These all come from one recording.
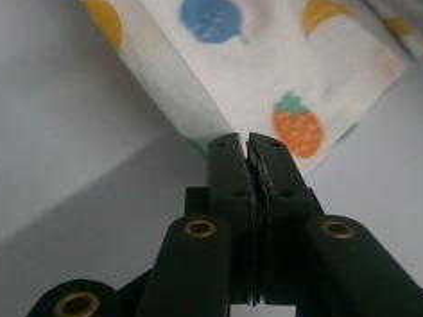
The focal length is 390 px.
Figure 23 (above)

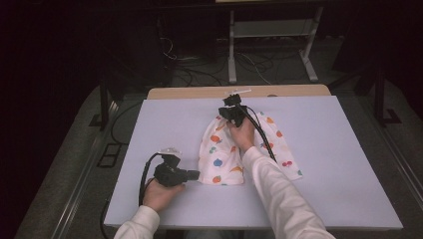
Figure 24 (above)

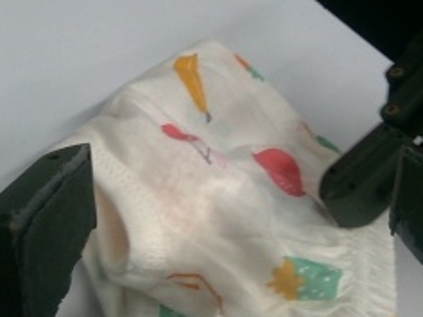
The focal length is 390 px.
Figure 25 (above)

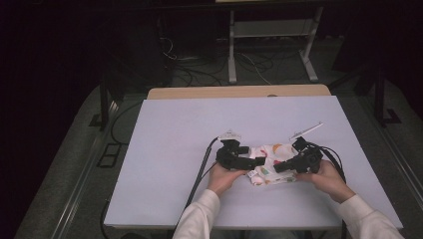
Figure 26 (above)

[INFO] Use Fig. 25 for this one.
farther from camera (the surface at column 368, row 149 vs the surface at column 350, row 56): the surface at column 350, row 56
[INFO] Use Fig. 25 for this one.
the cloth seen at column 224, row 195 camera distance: 135 millimeters
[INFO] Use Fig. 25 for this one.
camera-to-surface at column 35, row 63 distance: 178 millimeters
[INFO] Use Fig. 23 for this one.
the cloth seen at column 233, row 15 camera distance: 170 millimeters
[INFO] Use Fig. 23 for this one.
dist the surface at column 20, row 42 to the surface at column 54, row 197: 54 millimeters
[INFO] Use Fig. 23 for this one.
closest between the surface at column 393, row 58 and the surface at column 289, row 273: the surface at column 289, row 273
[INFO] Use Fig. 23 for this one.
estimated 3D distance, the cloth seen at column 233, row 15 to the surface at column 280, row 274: 124 millimeters
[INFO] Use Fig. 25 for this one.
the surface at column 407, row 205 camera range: 92 millimeters
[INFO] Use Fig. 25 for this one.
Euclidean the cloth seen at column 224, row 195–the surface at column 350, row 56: 277 millimeters
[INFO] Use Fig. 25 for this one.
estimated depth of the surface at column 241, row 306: 123 millimeters
